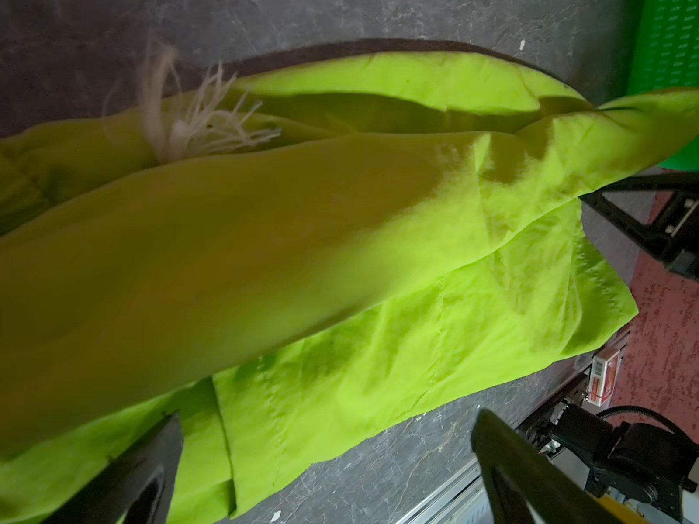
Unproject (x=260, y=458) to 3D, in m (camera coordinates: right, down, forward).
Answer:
(-0.040, 0.082, 0.129)

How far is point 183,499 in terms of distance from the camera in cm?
12.3

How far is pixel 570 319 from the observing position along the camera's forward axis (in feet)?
0.990

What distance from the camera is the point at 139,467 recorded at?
0.070m

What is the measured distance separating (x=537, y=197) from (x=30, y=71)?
0.889 feet

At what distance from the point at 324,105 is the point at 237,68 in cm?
4.5

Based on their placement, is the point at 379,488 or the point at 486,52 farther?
the point at 379,488

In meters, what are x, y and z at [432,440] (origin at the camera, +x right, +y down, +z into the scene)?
(0.088, 0.180, 0.326)

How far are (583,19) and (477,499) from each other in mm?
540

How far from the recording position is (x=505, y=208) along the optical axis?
0.188 meters

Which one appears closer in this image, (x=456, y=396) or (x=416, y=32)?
(x=416, y=32)

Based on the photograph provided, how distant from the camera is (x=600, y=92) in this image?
0.344 m

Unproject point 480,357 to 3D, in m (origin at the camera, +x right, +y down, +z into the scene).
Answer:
(0.104, 0.071, 0.244)

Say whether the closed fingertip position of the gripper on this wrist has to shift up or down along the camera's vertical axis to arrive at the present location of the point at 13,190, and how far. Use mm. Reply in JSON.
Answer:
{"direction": "up", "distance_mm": 73}

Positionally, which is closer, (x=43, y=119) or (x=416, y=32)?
(x=43, y=119)

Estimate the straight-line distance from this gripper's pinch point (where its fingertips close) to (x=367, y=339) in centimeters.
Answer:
7.9

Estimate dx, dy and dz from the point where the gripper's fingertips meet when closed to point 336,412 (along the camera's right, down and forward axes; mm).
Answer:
(0, 26, 66)

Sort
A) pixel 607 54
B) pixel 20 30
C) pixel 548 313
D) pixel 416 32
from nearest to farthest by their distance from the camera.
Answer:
pixel 20 30 → pixel 416 32 → pixel 548 313 → pixel 607 54

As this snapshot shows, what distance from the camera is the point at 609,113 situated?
0.882 feet

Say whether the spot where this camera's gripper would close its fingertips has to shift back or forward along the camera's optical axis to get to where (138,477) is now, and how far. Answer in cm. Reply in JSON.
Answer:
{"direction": "back", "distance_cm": 2.4}

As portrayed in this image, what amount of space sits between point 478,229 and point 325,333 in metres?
0.098

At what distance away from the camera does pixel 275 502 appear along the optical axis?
218mm

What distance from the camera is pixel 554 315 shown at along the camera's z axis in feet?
0.936

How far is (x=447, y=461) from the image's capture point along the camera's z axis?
357mm

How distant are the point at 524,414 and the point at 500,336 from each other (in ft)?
0.969

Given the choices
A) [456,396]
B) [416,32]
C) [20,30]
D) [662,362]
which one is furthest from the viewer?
[662,362]

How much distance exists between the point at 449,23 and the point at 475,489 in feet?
1.636
